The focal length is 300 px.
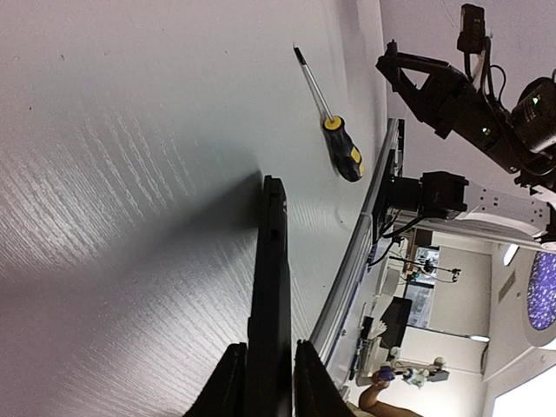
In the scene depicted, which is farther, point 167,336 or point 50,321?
point 167,336

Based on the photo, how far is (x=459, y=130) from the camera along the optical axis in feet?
0.90

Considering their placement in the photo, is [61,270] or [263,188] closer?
[61,270]

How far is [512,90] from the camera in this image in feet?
1.40

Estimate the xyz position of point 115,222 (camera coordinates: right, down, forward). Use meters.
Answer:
(-0.050, 0.006, 0.087)

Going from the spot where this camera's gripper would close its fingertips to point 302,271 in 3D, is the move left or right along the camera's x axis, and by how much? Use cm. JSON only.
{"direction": "right", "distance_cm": 2.8}

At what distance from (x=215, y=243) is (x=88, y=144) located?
7.6 cm

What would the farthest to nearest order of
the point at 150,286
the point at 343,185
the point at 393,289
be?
the point at 393,289
the point at 343,185
the point at 150,286

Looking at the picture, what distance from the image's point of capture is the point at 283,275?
10.4 centimetres

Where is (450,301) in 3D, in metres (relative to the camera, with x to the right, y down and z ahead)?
(3.287, 1.797, 4.514)

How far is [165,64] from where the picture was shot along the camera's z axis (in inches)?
3.64

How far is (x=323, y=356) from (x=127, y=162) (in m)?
0.34

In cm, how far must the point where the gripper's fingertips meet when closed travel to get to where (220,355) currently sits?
7.3

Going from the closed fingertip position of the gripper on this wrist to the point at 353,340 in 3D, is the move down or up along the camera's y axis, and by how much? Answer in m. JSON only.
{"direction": "down", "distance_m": 0.239}

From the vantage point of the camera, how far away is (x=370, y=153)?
0.44 meters

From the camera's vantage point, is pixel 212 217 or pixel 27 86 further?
pixel 212 217

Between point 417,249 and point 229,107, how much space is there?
10.325 feet

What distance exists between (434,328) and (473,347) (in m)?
0.82

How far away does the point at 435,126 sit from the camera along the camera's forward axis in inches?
10.87

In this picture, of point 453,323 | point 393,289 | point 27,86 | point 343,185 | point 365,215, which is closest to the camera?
point 27,86

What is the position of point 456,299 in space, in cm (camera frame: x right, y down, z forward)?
(341.6, 175.9, 450.1)

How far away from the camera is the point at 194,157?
0.12 m

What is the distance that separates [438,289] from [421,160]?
17.243ft

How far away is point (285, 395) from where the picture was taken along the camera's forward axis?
73 millimetres

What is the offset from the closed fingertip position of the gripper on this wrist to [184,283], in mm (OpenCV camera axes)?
(-36, -18, 27)

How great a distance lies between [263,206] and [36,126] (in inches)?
3.94

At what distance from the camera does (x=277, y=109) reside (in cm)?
16.6
